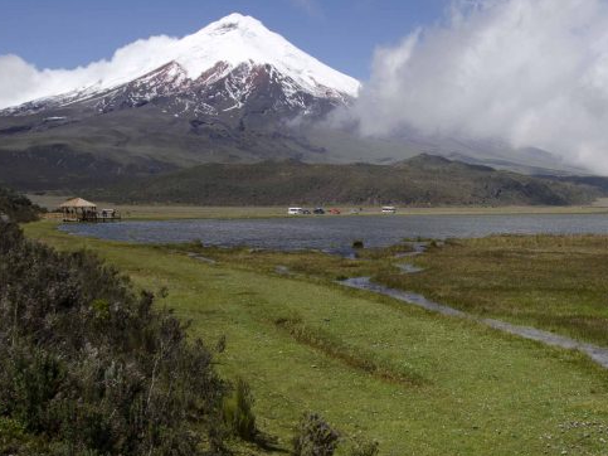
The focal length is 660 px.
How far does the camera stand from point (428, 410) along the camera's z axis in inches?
650

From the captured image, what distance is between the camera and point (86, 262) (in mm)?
34524

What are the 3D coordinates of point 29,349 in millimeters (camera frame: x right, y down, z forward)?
(-4627, 2262, 13323)

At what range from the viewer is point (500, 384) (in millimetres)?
18715

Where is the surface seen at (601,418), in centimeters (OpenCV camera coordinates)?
(746, 484, 1517)

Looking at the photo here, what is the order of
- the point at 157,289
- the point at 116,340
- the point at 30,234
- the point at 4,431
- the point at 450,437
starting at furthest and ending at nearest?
the point at 30,234
the point at 157,289
the point at 116,340
the point at 450,437
the point at 4,431

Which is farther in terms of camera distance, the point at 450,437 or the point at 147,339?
the point at 147,339

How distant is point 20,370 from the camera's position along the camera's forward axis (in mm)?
12362

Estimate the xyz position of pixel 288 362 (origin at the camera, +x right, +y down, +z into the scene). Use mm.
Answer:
(-327, 4336, 21617)

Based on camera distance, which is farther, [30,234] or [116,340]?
[30,234]

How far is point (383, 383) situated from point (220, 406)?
5.97m

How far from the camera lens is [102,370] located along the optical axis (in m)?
13.2

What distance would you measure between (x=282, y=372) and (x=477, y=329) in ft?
36.2

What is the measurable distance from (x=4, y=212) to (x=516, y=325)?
67.3 m

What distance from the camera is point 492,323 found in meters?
31.2

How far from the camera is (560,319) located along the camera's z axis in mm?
30834

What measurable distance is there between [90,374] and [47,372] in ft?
2.77

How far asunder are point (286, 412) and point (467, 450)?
16.6ft

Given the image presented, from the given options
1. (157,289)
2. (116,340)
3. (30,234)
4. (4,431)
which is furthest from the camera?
(30,234)

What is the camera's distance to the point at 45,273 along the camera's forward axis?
2316cm

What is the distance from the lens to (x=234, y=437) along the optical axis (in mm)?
14144

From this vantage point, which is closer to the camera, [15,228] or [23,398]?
[23,398]

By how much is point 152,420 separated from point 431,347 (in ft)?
47.1
